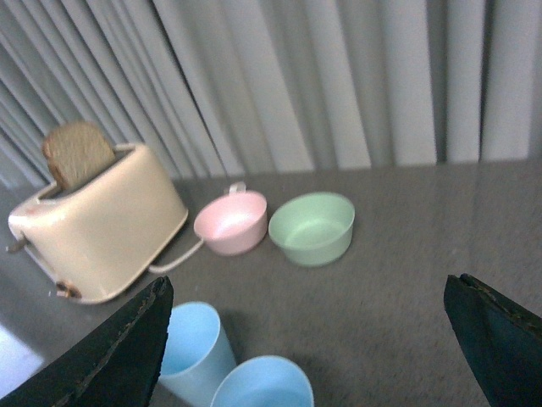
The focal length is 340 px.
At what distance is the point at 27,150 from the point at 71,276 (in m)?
0.659

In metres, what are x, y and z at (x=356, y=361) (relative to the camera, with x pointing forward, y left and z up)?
(0.325, -0.082, -0.149)

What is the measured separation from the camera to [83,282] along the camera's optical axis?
46.3 centimetres

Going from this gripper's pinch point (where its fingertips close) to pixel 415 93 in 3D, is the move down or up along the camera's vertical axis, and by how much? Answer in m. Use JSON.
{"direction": "up", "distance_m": 0.197}

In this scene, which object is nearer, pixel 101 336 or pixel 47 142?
pixel 101 336

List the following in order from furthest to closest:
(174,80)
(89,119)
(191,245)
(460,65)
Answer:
1. (89,119)
2. (174,80)
3. (191,245)
4. (460,65)

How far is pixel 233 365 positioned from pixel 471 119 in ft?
1.588

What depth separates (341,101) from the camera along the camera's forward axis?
0.560 metres

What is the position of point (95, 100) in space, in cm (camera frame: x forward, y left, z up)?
(73.3, 38.7, 23.4)

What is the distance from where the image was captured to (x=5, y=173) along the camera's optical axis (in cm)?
102.2

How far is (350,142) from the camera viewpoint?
1.982 ft

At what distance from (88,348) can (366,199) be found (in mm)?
510

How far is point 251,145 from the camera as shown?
711mm

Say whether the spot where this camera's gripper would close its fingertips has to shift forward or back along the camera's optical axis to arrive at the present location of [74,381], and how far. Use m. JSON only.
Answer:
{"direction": "back", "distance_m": 0.041}

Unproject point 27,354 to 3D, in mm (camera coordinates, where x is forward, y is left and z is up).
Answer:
(463, 339, -204)

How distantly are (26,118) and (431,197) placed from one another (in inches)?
37.13

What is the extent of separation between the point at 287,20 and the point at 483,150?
1.236 feet

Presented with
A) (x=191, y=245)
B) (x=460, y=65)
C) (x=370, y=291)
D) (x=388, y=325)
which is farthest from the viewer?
(x=191, y=245)

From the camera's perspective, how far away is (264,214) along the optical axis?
0.503 m

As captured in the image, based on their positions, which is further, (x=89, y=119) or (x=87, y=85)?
(x=89, y=119)

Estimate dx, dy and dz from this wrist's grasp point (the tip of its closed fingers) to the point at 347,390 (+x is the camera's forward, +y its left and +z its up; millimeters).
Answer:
(204, -61, -144)

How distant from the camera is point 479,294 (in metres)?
0.085

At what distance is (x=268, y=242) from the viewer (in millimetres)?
511

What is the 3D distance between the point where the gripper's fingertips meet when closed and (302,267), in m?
0.355

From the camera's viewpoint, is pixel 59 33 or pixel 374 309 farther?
pixel 59 33

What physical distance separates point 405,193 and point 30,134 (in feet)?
3.016

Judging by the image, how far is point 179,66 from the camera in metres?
0.633
